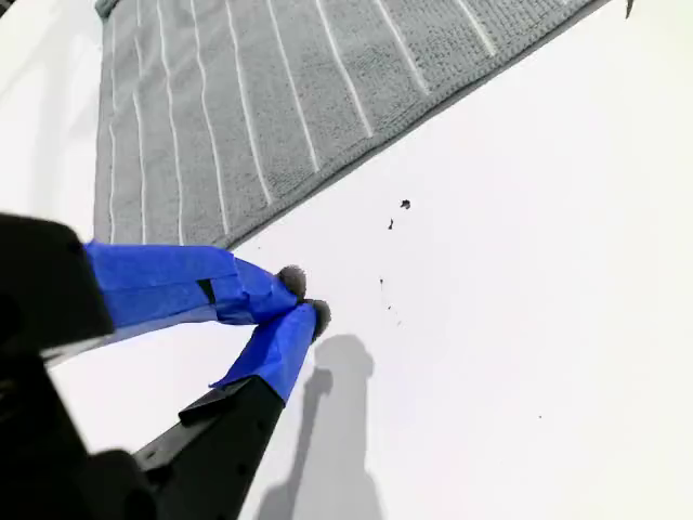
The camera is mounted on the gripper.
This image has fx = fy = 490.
Q: Which is farther out, the spot at 653,80 or the spot at 140,431?
A) the spot at 140,431
B) the spot at 653,80
A: A
Q: Tell me how far into the scene the spot at 394,314 sits, measured from the camera.
A) 3.4 centimetres
B) 7.2 centimetres
C) 15.4 centimetres
A: C
Q: What depth would a depth sensor at the camera report for the spot at 222,465?
A) 35.3 centimetres
B) 4.0 centimetres
C) 17.1 centimetres
D) 8.3 centimetres
A: D
Q: Relative to the camera, is the spot at 95,434 nearer than the spot at 491,22?
A) Yes
B) No
A: B
Q: Using depth, how far is the spot at 95,434 from the spot at 222,465?
A) 9.5 centimetres
B) 17.4 centimetres
A: B
Q: Length of the straight line joining the spot at 394,314 and the spot at 653,80?
A) 17.4 centimetres
B) 5.1 centimetres
C) 9.5 centimetres
D) 2.8 centimetres
A: C
Q: How far is it from the spot at 491,22 over to the spot at 140,431?
A) 20.6 centimetres
B) 43.1 centimetres
A: A
Q: What depth does the camera see the spot at 414,154 at?
A) 28.7 centimetres
B) 17.0 centimetres
A: B
